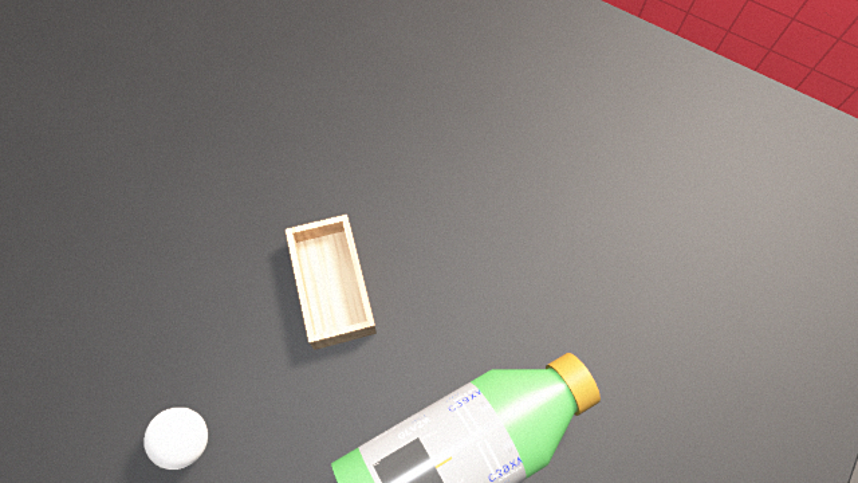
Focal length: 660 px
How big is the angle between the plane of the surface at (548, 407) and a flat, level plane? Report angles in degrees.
31
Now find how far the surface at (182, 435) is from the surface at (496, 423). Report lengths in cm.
15.8
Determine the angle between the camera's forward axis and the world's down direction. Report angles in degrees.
23
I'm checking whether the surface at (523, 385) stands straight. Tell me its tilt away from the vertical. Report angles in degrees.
52
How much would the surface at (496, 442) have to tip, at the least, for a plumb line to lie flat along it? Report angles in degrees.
77
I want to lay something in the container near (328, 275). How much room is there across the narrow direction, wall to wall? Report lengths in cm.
3.0
